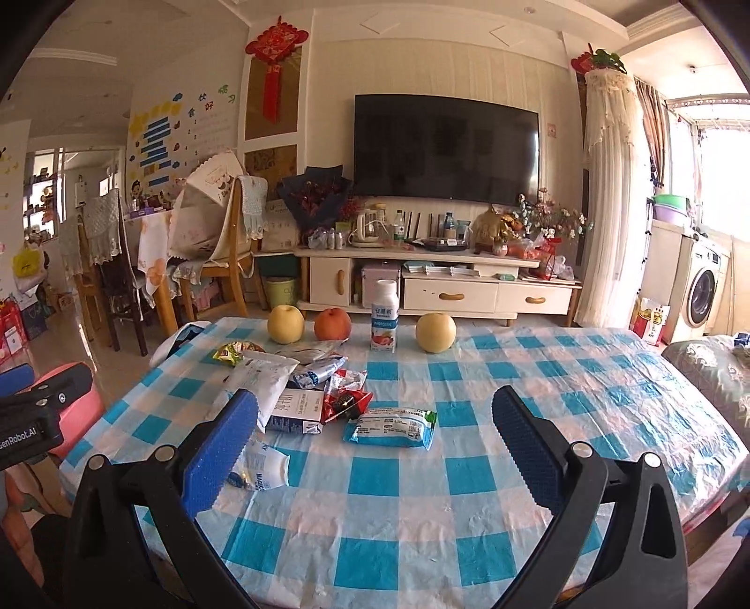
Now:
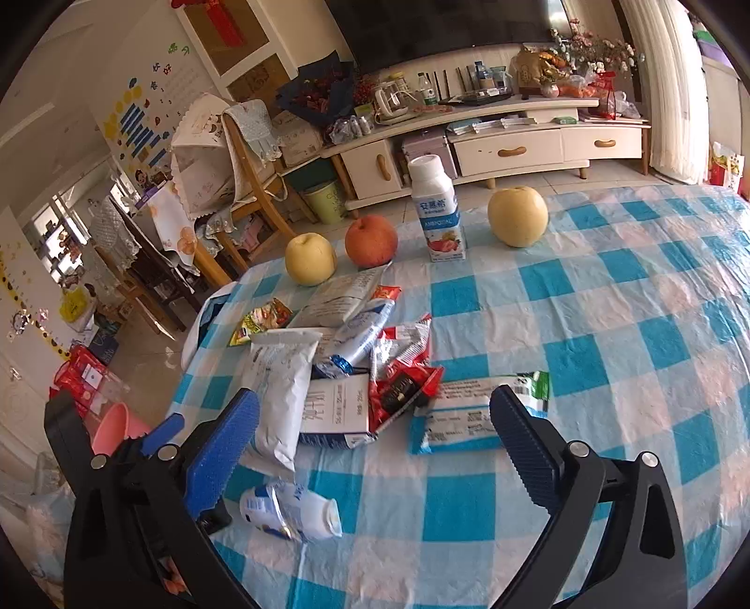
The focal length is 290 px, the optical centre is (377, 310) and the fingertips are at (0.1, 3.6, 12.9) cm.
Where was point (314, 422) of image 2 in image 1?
[282, 411]
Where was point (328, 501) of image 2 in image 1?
[286, 457]
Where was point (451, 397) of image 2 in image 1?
[374, 413]
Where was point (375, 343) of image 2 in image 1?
[333, 374]
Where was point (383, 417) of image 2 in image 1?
[331, 414]
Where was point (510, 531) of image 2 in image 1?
[409, 492]
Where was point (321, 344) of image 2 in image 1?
[298, 367]
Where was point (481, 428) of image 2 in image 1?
[392, 428]
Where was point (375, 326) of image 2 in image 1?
[336, 364]
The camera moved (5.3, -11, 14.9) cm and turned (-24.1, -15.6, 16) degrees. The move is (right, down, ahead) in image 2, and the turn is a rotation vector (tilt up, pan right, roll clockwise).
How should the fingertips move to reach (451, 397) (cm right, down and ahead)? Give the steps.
Same point in image 1: (374, 413)
Lens distortion: small
Without the rotation = (374, 413) rotated by (24.1, 15.6, -16) degrees = (464, 275)
Disparity in y = 275 − 397 = -122 px
Pixels from centre = 275 − 310 = -35 px
Depth = (focal length × move down − pixels from centre × move ahead) ÷ disparity = (290 × (-11) − (-35) × 14.9) ÷ (-122) = (-3190 − (-521.5)) ÷ (-122) = -2668.5 ÷ (-122) = 21.9 cm
Right of the camera ≈ 5.9 cm
Down from the camera ≈ 7.0 cm
From the fingertips = (right, down, depth) − fingertips = (5.9, 7.0, 21.9) − (0.1, 3.6, 12.9) = (5.8, 3.4, 9.0) cm
Between the fingers? no
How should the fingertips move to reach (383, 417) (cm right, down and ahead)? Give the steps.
Same point in image 1: (331, 414)
Lens distortion: small
Without the rotation = (331, 414) rotated by (24.1, 15.6, -16) degrees = (423, 286)
Disparity in y = 286 − 417 = -131 px
Pixels from centre = 286 − 310 = -24 px
Depth = (focal length × move down − pixels from centre × move ahead) ÷ disparity = (290 × (-11) − (-24) × 14.9) ÷ (-131) = (-3190 − (-357.6)) ÷ (-131) = -2832.4 ÷ (-131) = 21.6 cm
Right of the camera ≈ 0.5 cm
Down from the camera ≈ 8.4 cm
From the fingertips = (right, down, depth) − fingertips = (0.5, 8.4, 21.6) − (0.1, 3.6, 12.9) = (0.4, 4.8, 8.7) cm
Between the fingers? no
